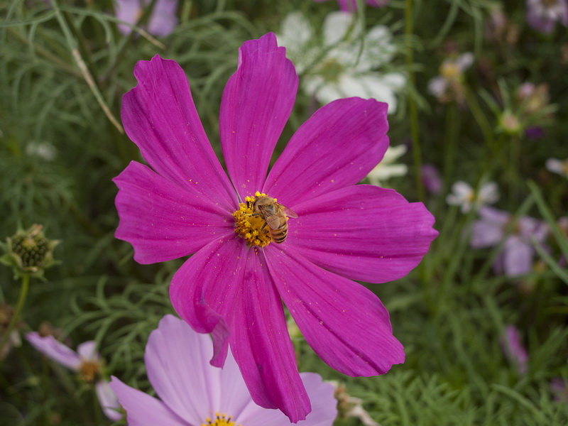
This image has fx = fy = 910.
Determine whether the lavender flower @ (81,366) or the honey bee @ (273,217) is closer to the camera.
Pretty sure it's the honey bee.
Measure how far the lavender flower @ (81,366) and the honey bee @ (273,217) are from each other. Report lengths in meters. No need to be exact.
About 0.10m apart.
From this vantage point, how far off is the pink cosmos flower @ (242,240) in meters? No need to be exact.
0.24m or so.
